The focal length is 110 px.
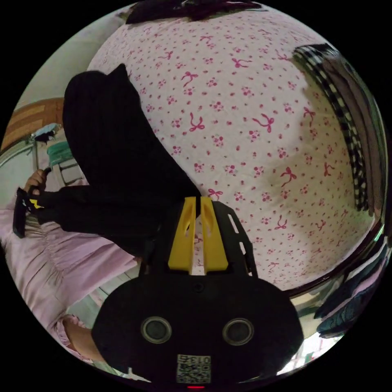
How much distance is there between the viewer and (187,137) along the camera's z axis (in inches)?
6.08

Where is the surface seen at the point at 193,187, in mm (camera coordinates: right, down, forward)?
(-5, -17, 178)

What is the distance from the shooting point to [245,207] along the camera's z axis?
17.1 cm

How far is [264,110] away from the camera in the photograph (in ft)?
0.36

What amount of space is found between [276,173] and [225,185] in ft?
0.26

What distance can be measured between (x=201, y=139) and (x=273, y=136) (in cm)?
10.0

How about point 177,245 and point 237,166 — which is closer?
point 177,245

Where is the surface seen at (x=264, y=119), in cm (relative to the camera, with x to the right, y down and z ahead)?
(9.0, -10.5, 11.4)

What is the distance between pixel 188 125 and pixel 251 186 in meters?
0.13

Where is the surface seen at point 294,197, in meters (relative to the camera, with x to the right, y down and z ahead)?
(0.152, -0.002, 0.140)

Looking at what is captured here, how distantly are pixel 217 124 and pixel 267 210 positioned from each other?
0.15 metres

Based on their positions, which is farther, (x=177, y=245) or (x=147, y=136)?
(x=147, y=136)

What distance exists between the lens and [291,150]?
118 mm

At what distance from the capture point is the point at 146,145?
0.560 ft

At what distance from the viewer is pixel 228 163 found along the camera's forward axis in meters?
0.15

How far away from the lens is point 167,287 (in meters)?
0.04

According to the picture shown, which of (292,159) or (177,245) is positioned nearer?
(177,245)

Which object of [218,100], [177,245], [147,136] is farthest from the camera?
[147,136]

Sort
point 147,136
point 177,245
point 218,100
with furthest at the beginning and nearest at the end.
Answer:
point 147,136 → point 218,100 → point 177,245

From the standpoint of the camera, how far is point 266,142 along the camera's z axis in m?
0.13

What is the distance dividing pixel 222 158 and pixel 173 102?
0.12 m

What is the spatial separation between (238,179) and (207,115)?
0.10 meters

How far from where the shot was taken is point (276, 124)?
11.2cm
